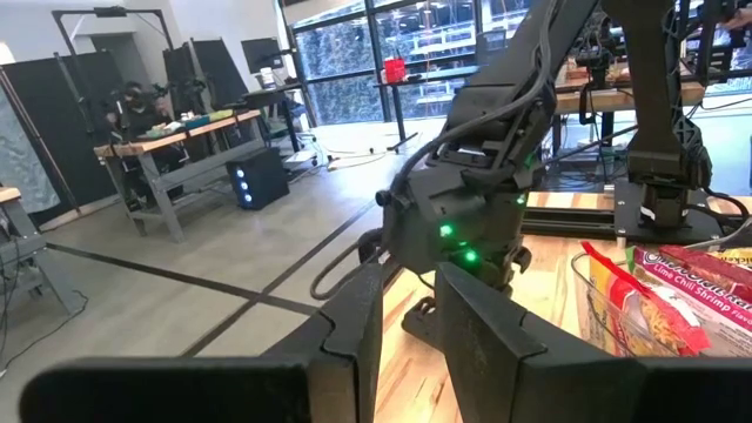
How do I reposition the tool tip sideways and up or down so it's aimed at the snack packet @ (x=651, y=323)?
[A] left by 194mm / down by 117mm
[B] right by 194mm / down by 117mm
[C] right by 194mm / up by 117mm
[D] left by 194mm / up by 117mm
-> [B] right by 194mm / down by 117mm
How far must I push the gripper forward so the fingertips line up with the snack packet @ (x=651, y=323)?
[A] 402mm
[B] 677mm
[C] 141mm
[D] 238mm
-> [C] 141mm
